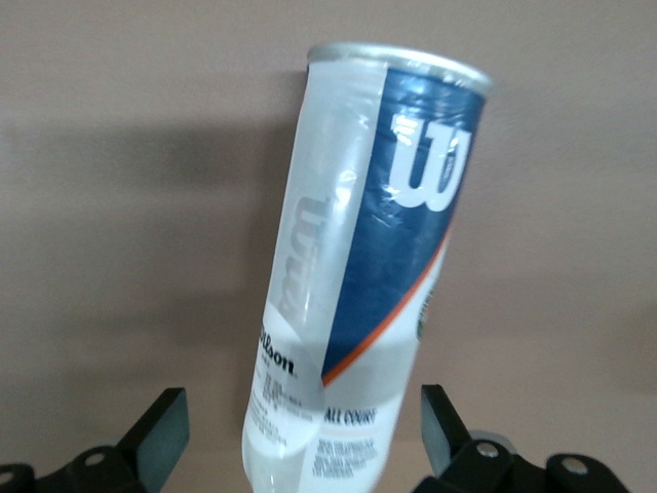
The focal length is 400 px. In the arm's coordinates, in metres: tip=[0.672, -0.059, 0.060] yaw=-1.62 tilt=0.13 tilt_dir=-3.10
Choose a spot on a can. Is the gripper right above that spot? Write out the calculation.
Can: at (359, 277)
Going straight down, the gripper lands at: (304, 392)
Gap right in the picture ≈ 0.021 m
Gap up in the picture ≈ 0.054 m
Picture right, in the arm's axes = (cos(yaw), sin(yaw)) = (cos(-1.62), sin(-1.62)) = (-0.049, -0.999)
Picture up, in the arm's axes = (-sin(yaw), cos(yaw)) = (0.999, -0.049)
Move = gap right × picture right + gap up × picture up = 0.021 × (-0.049, -0.999) + 0.054 × (0.999, -0.049) = (0.053, -0.024) m
Target = tip + move = (0.672, -0.059) + (0.053, -0.024) = (0.725, -0.083) m
Distance to move = √(0.053² + (-0.024)²) = 0.058 m
Lined up (within 0.02 m)? 0.058 ≥ 0.02, so no
